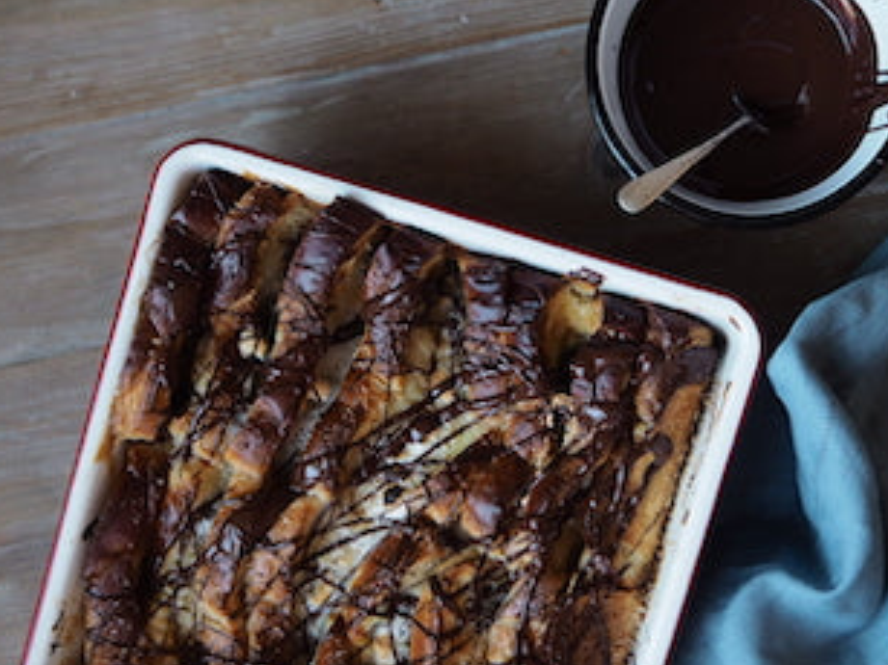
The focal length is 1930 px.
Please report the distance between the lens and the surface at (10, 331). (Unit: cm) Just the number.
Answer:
85.3
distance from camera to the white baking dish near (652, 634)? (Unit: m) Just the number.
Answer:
0.760
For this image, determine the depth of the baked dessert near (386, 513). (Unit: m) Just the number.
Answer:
0.767
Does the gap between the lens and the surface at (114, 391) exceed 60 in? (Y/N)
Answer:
N
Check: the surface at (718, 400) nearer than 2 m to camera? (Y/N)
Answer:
Y
